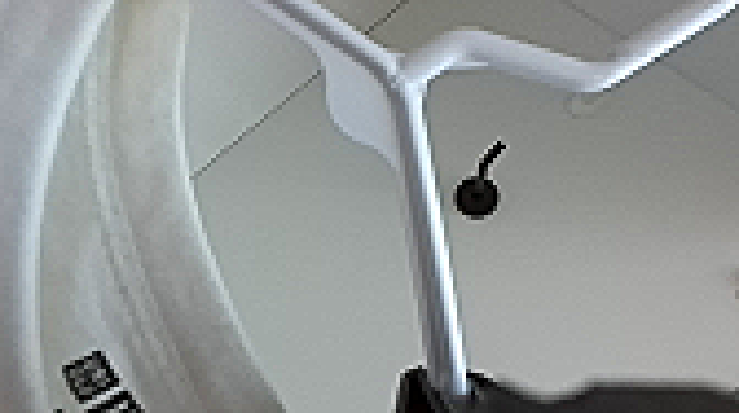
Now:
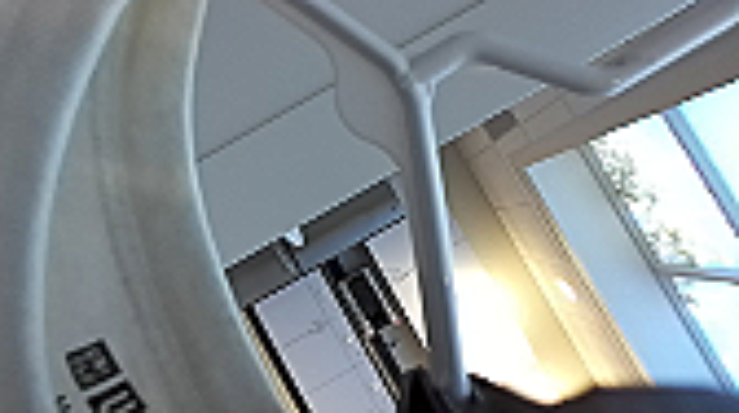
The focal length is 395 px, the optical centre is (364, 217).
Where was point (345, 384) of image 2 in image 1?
out of view
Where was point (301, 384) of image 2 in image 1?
out of view
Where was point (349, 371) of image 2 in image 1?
out of view
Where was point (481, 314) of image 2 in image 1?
out of view
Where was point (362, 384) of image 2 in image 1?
out of view
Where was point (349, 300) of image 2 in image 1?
out of view
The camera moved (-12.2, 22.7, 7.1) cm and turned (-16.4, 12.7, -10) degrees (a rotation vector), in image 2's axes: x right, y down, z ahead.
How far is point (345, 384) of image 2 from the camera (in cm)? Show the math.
Same point in image 1: out of view, so can't triangulate
Estimated depth ≈ 336.4 cm
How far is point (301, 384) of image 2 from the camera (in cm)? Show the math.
Same point in image 1: out of view, so can't triangulate
Estimated depth ≈ 333.4 cm
